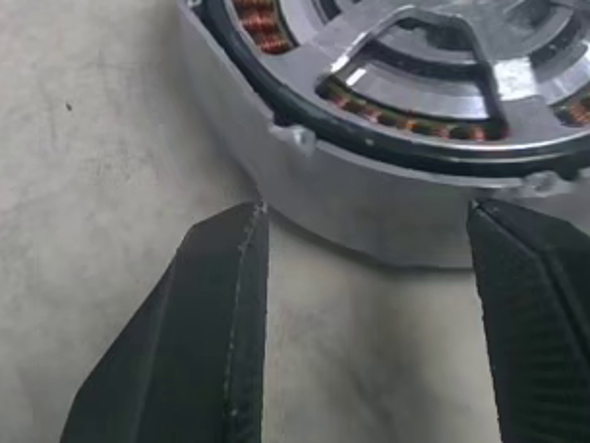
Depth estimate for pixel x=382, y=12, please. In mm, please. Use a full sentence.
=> The distance between the lens and pixel x=382, y=12 is 121 millimeters.
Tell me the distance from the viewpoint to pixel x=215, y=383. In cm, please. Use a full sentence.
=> The depth of pixel x=215, y=383 is 8 centimeters.
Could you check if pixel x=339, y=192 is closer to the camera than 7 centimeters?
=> no
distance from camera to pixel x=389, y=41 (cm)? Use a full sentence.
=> The z-distance from the camera to pixel x=389, y=41 is 12 centimeters.
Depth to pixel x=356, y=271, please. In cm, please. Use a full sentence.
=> In camera coordinates, pixel x=356, y=271 has a depth of 12 centimeters.
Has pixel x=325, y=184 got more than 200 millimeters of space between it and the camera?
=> no
